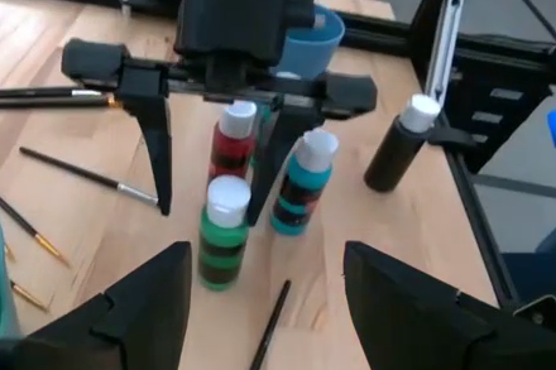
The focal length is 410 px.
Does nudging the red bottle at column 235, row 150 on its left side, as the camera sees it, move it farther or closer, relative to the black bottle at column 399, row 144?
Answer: Closer
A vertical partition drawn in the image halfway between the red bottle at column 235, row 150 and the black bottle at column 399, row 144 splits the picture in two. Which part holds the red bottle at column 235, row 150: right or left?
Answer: Left
